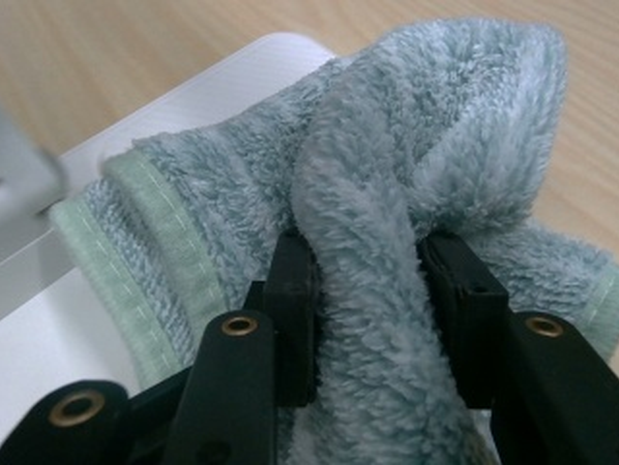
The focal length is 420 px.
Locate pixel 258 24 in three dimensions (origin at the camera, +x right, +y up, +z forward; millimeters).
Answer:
(-24, 100, 203)

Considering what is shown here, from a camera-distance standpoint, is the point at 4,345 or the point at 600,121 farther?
the point at 600,121

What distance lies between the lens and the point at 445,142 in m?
0.097

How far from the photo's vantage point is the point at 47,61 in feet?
0.611

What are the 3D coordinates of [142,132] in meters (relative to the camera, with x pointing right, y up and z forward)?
(-0.064, 0.038, 0.164)

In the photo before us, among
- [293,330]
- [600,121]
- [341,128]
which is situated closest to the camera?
[293,330]

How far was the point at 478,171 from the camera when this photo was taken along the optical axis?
9.6 cm

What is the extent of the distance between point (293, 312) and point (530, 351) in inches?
1.45

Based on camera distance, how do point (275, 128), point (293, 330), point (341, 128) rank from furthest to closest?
point (275, 128) → point (341, 128) → point (293, 330)

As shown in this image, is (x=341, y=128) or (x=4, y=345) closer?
(x=341, y=128)

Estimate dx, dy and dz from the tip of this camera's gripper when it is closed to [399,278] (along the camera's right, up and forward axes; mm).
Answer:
(4, -3, -30)

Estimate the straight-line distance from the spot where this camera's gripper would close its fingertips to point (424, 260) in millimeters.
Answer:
27

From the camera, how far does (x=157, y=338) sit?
93 mm

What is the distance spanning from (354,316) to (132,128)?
5.06 inches

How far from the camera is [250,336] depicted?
6.5 cm

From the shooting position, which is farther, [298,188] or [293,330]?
[298,188]

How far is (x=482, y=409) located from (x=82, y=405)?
2.50 inches

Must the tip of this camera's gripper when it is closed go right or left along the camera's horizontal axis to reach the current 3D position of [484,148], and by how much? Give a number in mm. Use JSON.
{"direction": "right", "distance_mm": 27}

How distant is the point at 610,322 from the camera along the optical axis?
0.292 feet

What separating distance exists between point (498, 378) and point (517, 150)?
0.181 ft

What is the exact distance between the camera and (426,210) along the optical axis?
0.313 ft

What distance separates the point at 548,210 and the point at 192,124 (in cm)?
13.8

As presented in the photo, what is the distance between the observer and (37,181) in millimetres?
98

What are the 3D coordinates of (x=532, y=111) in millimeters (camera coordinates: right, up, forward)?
(54, 29, 98)

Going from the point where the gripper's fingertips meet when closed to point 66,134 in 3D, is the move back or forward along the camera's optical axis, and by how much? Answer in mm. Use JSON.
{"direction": "forward", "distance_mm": 52}

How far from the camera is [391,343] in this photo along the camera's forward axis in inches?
2.97
